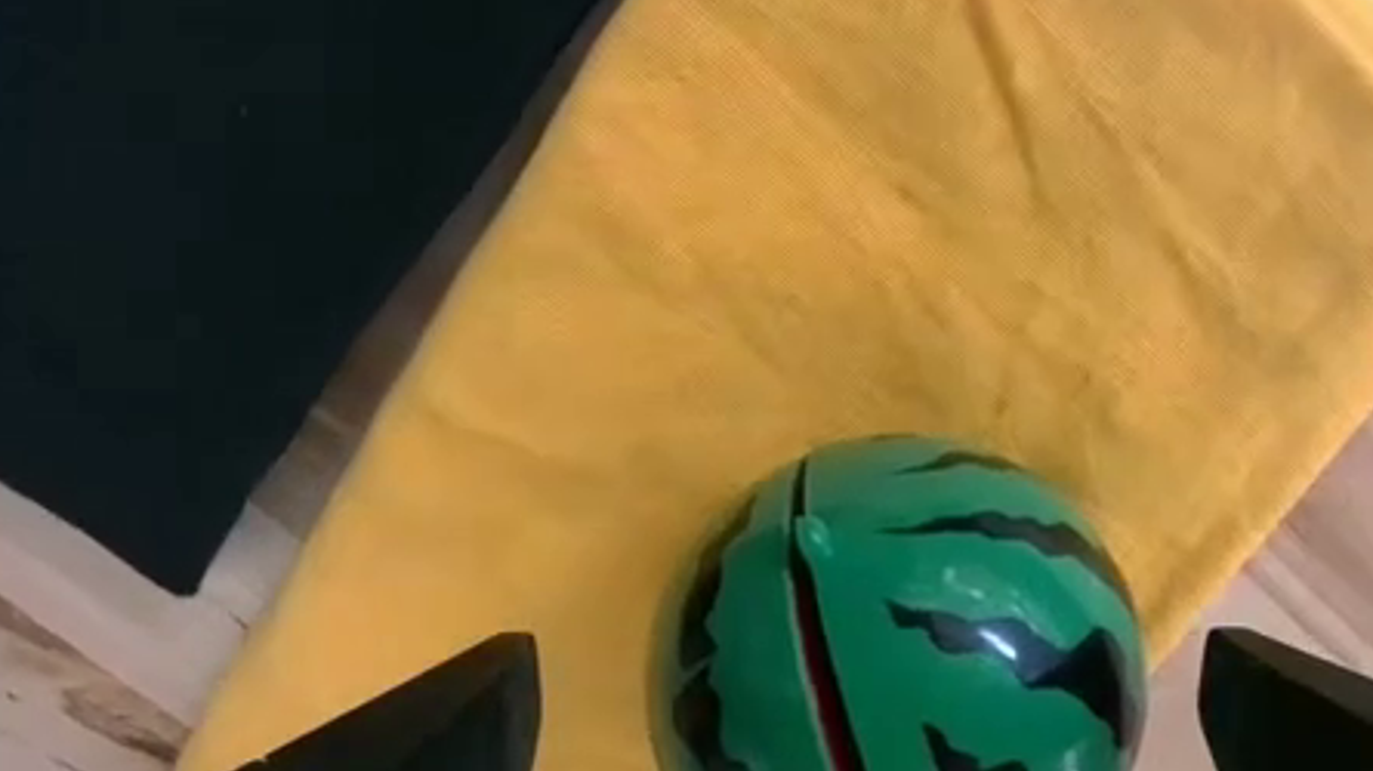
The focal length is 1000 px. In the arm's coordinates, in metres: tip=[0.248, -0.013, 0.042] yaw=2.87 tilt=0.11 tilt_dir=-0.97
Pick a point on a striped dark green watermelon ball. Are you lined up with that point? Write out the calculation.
Striped dark green watermelon ball: at (902, 689)
Going straight down, the gripper lands at: (885, 671)
Offset right in the picture ≈ 0.002 m
Offset up in the picture ≈ 0.001 m
Picture right, in the arm's axes = (cos(yaw), sin(yaw)) = (cos(2.87), sin(2.87)) = (-0.963, 0.268)
Picture up, in the arm's axes = (-sin(yaw), cos(yaw)) = (-0.268, -0.963)
Move = offset right × picture right + offset up × picture up = 0.002 × (-0.963, 0.268) + 0.001 × (-0.268, -0.963) = (-0.002, 0.000) m
New position = tip + move = (0.248, -0.013) + (-0.002, 0.000) = (0.246, -0.013) m
Length of the move = √((-0.002)² + 0.000²) = 0.002 m
Lined up (within 0.02 m)? 0.002 < 0.02, so yes
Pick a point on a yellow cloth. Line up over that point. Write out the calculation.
Yellow cloth: at (1047, 202)
Going straight down, the gripper lands at: (885, 671)
Offset right in the picture ≈ 0.021 m
Offset up in the picture ≈ 0.050 m
Picture right, in the arm's axes = (cos(yaw), sin(yaw)) = (cos(2.87), sin(2.87)) = (-0.963, 0.268)
Picture up, in the arm's axes = (-sin(yaw), cos(yaw)) = (-0.268, -0.963)
Move = offset right × picture right + offset up × picture up = 0.021 × (-0.963, 0.268) + 0.050 × (-0.268, -0.963) = (-0.034, -0.043) m
New position = tip + move = (0.248, -0.013) + (-0.034, -0.043) = (0.214, -0.056) m
Length of the move = √((-0.034)² + (-0.043)²) = 0.055 m
Lined up already (within 0.02 m)? 0.055 ≥ 0.02, so no
